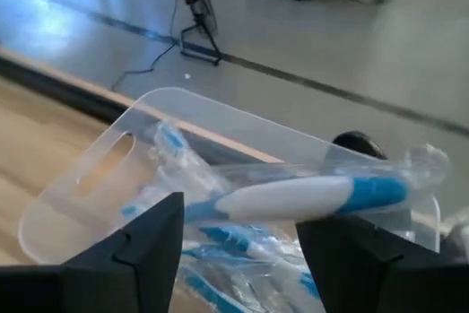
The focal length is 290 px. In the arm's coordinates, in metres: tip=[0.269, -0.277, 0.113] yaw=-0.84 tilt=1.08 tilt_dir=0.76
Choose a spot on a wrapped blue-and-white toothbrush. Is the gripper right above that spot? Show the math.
Wrapped blue-and-white toothbrush: at (300, 198)
Going straight down, the gripper lands at: (242, 254)
Gap right in the picture ~ 0.014 m
Gap up in the picture ~ -0.016 m (as if seen from straight overhead; perspective puts the point's pixel above the landing spot)
Picture right, in the arm's axes = (cos(yaw), sin(yaw)) = (cos(-0.84), sin(-0.84)) = (0.667, -0.745)
Picture up, in the arm's axes = (-sin(yaw), cos(yaw)) = (0.745, 0.667)
Move = gap right * picture right + gap up * picture up = 0.014 * (0.667, -0.745) + (-0.016) * (0.745, 0.667) = (-0.003, -0.021) m
Target = tip + move = (0.269, -0.277) + (-0.003, -0.021) = (0.266, -0.298) m
Length of the move = sqrt((-0.003)**2 + (-0.021)**2) = 0.021 m
Lined up (within 0.02 m)? 0.021 >= 0.02, so no
